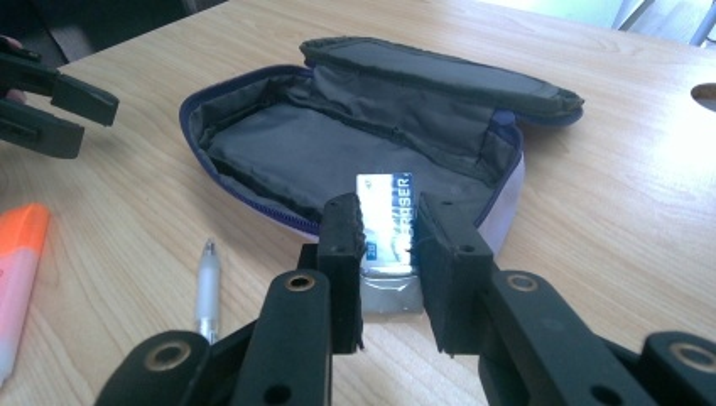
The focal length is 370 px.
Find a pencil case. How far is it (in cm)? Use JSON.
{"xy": [389, 107], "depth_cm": 27.5}
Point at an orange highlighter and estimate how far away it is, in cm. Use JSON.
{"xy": [22, 222], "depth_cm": 22.7}
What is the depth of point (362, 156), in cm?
25.6
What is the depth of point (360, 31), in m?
0.411
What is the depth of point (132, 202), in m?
0.252
